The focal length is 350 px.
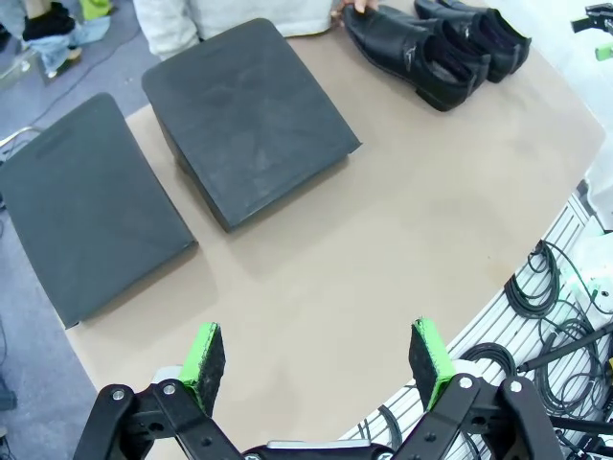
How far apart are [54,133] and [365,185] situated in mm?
463

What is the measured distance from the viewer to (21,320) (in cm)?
118.6

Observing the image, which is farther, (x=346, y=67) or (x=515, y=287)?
(x=515, y=287)

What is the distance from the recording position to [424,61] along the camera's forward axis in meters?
0.513

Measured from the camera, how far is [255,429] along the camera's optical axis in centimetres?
40.5

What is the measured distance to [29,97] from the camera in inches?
61.16

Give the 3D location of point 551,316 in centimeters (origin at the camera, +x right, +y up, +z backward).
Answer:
(55.4, -18.9, -62.7)

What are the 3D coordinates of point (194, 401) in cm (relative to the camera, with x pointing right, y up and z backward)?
(-3.2, -4.9, -8.9)

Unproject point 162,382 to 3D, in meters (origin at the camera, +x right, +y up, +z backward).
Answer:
(-0.045, -0.046, -0.094)

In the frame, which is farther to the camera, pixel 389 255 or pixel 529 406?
pixel 389 255

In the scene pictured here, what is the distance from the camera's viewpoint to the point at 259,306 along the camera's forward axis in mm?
454

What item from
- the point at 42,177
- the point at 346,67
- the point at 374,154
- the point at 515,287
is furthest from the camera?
the point at 515,287

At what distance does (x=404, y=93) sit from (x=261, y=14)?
0.980ft

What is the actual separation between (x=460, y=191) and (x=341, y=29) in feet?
1.312

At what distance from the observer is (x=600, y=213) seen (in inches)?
59.01

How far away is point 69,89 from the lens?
1.586 m

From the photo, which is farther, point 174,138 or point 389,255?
point 389,255

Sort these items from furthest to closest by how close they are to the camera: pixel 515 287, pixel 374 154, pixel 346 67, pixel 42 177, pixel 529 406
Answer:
pixel 515 287
pixel 346 67
pixel 374 154
pixel 42 177
pixel 529 406

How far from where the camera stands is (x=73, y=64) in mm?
1644

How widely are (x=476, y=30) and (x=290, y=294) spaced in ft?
2.017

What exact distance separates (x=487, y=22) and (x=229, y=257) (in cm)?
68.9

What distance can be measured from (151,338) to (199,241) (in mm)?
153

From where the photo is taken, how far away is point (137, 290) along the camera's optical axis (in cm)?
44.3
